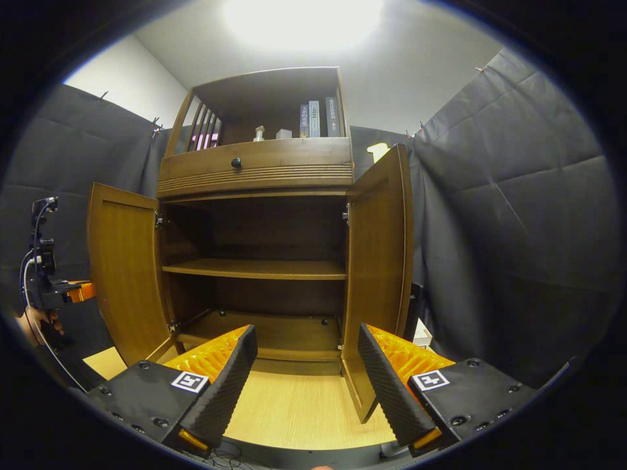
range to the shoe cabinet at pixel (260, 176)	476 mm.
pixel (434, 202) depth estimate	1038 mm.
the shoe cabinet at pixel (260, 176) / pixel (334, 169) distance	177 mm.
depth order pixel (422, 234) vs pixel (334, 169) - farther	Pixel (422, 234).
